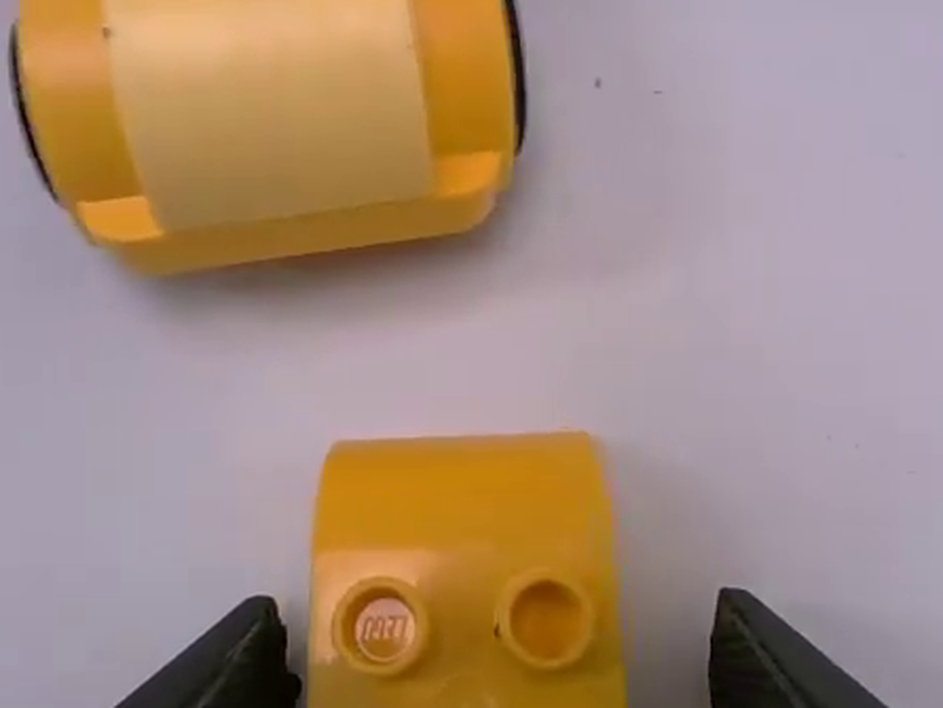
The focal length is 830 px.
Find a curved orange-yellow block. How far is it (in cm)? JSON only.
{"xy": [468, 668], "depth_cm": 7.9}
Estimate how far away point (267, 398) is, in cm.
11.2
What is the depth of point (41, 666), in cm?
10.0
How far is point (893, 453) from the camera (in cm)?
11.0
